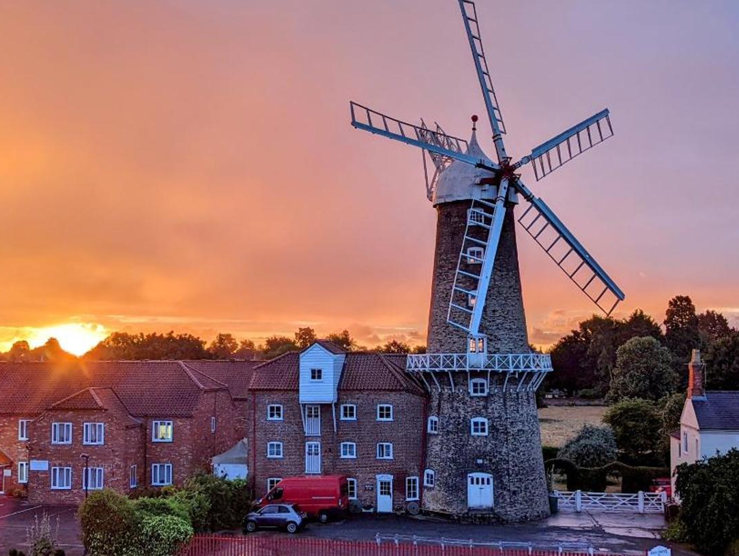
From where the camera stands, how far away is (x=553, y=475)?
4089cm

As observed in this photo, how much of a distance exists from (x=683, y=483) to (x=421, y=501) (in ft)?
38.0

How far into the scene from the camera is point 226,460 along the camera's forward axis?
36.2 meters

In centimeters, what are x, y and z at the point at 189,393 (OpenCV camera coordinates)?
(-924, 600, 3688)

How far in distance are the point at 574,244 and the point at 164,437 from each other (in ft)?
72.8

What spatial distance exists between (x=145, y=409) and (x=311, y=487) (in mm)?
10190

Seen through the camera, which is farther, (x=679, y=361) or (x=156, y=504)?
(x=679, y=361)

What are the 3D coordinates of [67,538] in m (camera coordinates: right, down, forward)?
(-11.54, 9.99, 26.97)

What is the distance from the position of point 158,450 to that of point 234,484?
7.09 metres

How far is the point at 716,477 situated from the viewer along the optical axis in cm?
2569

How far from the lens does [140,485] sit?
3500 cm

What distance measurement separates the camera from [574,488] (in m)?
40.1

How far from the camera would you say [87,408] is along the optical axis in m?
33.6

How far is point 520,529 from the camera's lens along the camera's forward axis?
30135 millimetres

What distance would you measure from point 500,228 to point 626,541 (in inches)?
555

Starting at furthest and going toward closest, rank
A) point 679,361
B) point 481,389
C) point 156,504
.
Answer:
point 679,361, point 481,389, point 156,504

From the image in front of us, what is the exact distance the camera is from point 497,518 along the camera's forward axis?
31228 millimetres

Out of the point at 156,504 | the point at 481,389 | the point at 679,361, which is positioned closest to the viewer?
the point at 156,504

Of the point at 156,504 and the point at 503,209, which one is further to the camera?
the point at 503,209

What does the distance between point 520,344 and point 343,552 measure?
45.6 feet

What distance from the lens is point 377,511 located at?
3341cm

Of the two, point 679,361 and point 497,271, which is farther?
point 679,361

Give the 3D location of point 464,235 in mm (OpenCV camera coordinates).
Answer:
(4281, -1832, 33420)
